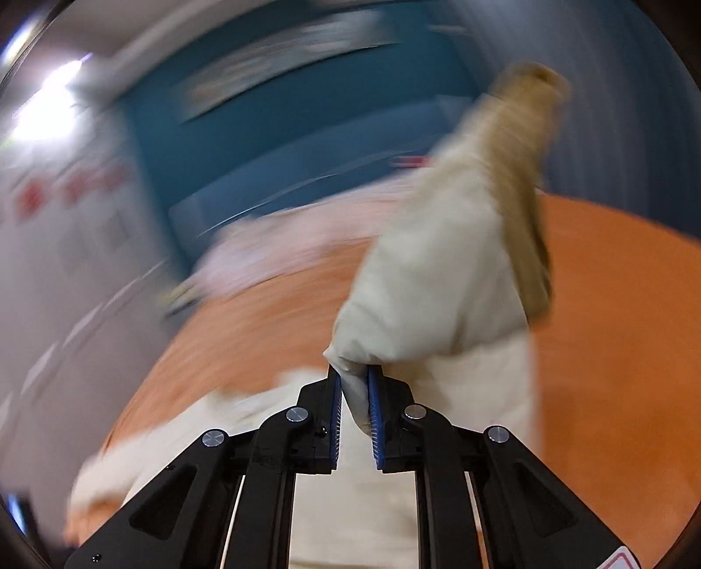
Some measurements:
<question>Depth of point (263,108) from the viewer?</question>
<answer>140.3 centimetres</answer>
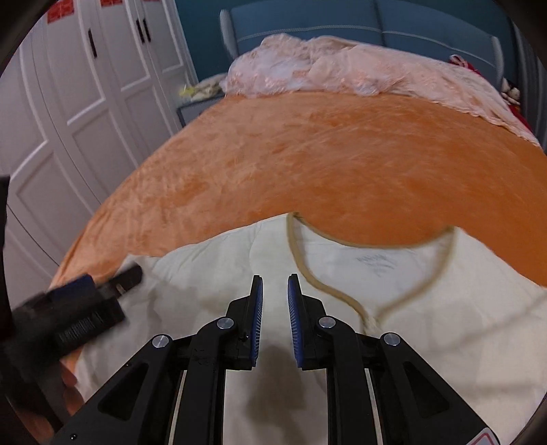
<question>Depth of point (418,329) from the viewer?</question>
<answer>11.9 centimetres</answer>
